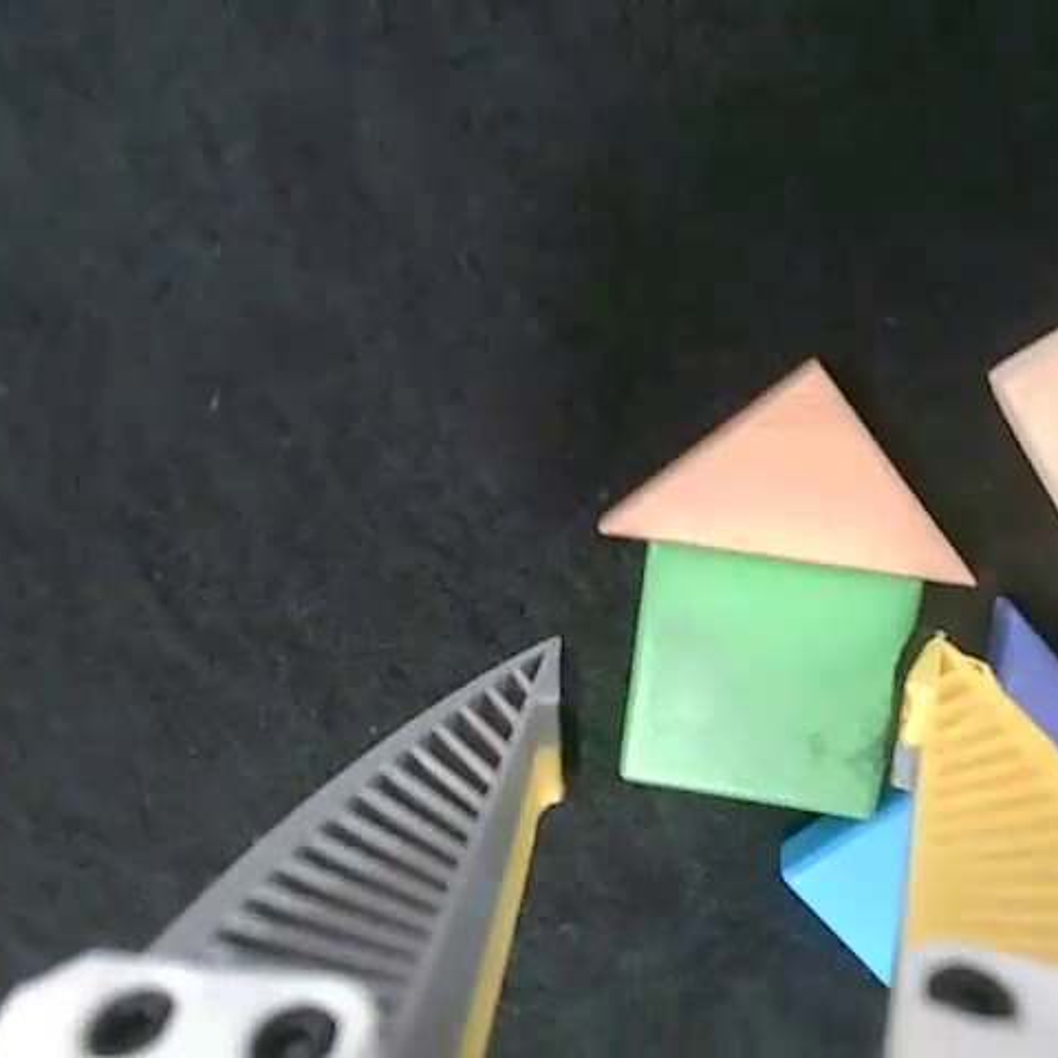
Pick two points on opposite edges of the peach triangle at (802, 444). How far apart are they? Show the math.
Real span ≈ 2.5 cm
Endpoints: (786, 558), (814, 361)
Span in pixels = √((814 - 786)² + (558 - 361)²) = 199 px
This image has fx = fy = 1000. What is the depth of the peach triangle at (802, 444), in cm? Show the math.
Depth = focal length × real span / span in pixels = 1000 × 2.5 / 199 = 12.6 cm
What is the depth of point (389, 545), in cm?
13.6
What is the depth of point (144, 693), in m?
0.147
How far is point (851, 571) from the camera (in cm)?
12.8
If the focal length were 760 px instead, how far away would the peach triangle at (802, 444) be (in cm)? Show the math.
Depth = focal length × real span / span in pixels = 760 × 2.5 / 199 = 9.5 cm
